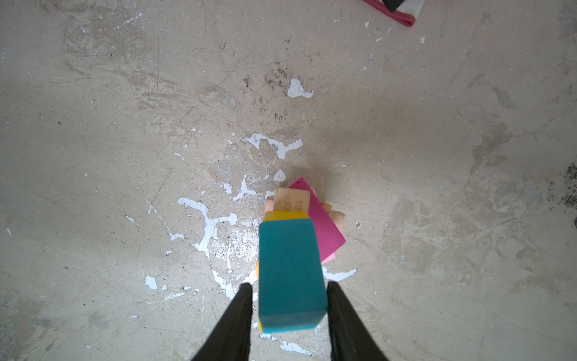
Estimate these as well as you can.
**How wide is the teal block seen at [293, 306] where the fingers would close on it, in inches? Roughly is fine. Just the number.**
1

